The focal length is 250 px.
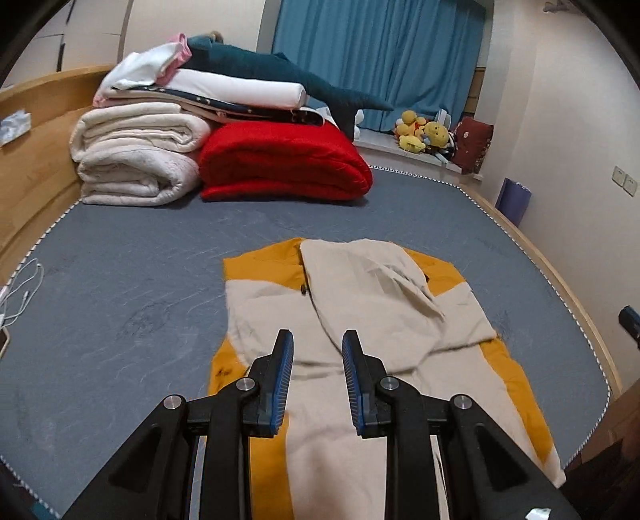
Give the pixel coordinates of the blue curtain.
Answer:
(380, 56)

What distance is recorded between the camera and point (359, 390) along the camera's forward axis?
0.08 metres

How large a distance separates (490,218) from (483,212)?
6.1 centimetres

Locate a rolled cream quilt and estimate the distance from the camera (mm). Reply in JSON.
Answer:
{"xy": [136, 155], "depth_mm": 546}

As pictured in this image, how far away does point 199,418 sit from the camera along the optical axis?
2.56 inches

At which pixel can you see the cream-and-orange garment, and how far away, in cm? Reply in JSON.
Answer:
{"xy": [360, 320], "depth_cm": 44.9}

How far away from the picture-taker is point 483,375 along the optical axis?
0.38 m

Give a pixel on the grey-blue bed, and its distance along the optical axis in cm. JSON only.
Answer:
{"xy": [120, 300], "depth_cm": 38.9}

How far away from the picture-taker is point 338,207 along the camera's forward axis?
2.710 ft

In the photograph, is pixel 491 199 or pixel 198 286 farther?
pixel 491 199

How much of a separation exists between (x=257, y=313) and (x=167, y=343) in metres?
0.17

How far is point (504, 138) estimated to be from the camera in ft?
3.53

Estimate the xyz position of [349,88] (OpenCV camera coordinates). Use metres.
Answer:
(0.218, -1.359, 1.441)

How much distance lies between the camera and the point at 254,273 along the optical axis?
487 millimetres

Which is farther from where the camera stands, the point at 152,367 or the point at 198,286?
the point at 198,286

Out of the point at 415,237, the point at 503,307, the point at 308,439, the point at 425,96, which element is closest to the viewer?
the point at 308,439

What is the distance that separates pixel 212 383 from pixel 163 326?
0.15 m

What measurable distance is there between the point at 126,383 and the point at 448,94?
2394mm

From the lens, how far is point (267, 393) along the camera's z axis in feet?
0.25

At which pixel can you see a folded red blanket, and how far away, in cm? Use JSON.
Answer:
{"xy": [280, 164], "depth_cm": 68.5}

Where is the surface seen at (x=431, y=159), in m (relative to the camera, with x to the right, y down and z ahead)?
(0.646, -0.657, 1.220)

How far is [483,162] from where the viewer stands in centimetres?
121.9

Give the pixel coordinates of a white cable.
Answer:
(23, 288)
